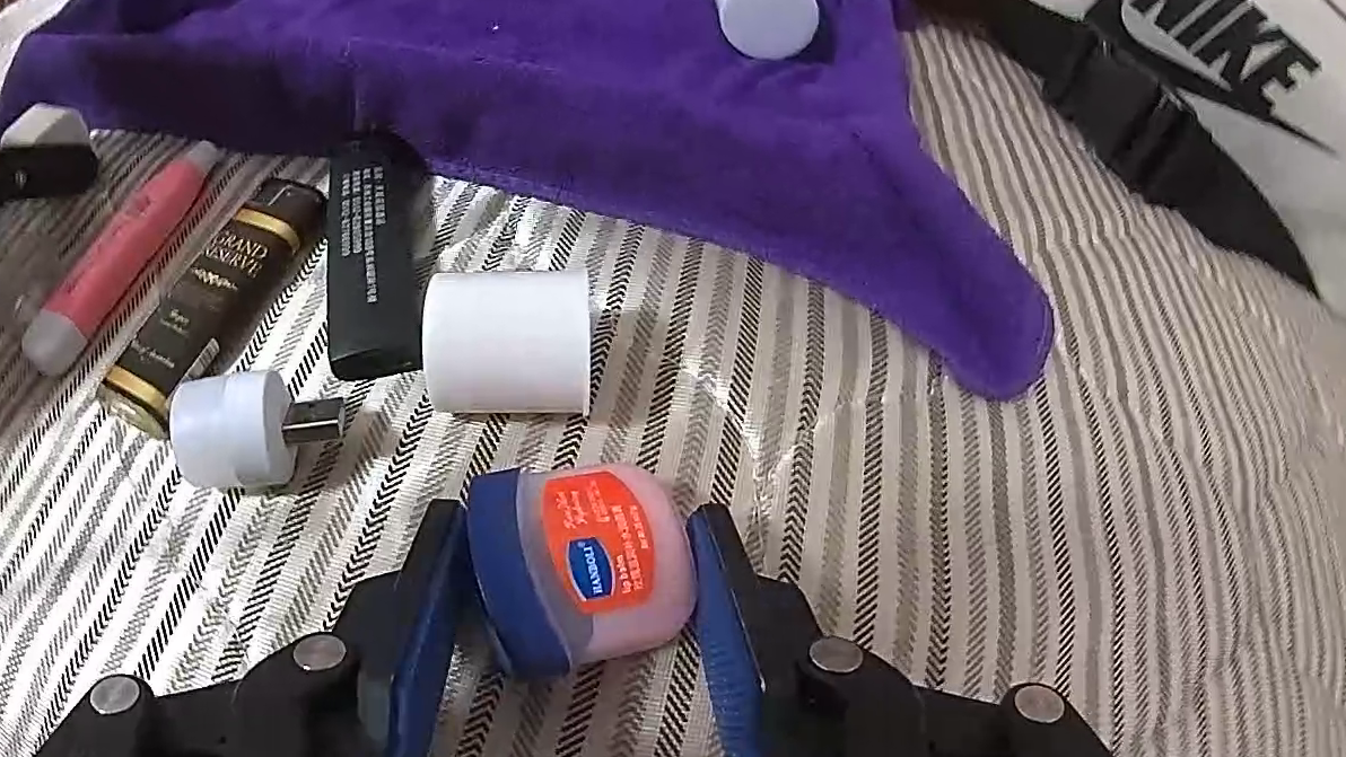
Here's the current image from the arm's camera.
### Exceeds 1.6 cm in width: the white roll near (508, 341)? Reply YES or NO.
YES

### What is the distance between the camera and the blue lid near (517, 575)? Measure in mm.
102 mm

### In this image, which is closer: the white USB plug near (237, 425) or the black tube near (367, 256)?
the white USB plug

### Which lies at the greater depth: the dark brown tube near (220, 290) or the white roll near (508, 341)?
the dark brown tube

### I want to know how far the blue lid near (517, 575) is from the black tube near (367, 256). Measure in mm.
89 mm

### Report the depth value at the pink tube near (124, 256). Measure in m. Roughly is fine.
0.16 m

